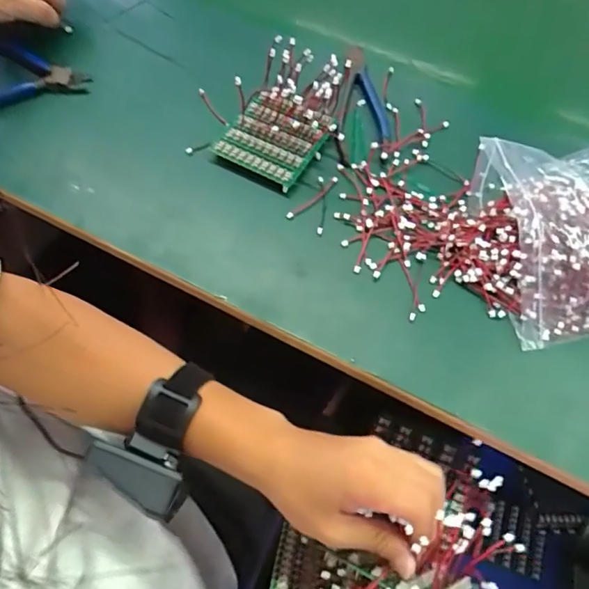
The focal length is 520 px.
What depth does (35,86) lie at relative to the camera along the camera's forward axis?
1.665 ft

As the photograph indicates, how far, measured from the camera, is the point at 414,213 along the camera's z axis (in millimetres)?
429

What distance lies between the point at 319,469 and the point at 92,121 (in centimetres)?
38.2

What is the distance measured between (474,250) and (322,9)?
826 millimetres

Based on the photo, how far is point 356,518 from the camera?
0.329 m

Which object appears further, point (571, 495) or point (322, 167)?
point (571, 495)

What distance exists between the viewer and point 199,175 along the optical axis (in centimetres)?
45.7

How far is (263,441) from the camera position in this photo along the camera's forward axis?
0.351 metres

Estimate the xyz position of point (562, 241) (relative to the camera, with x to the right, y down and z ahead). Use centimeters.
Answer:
(19.6, -3.8, 38.4)

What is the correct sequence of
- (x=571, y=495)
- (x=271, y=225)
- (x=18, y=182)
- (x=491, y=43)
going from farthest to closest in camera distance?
(x=491, y=43) → (x=571, y=495) → (x=18, y=182) → (x=271, y=225)

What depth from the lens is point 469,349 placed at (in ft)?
1.238

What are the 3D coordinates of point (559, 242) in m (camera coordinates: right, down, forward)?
(0.194, -0.038, 0.385)

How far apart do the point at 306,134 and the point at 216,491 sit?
1.060 feet

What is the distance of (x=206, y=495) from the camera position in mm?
460

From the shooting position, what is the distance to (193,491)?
1.481 feet

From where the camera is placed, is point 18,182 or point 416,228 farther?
point 18,182

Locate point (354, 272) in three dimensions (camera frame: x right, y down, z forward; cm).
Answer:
(4.7, -1.7, 40.8)

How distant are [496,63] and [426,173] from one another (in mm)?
588

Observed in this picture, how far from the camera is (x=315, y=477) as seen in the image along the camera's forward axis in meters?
0.331

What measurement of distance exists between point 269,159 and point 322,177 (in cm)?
4.7

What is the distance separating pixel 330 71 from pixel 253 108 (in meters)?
0.080

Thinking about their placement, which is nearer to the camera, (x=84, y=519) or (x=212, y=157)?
(x=84, y=519)

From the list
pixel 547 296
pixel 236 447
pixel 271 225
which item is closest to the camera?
pixel 236 447
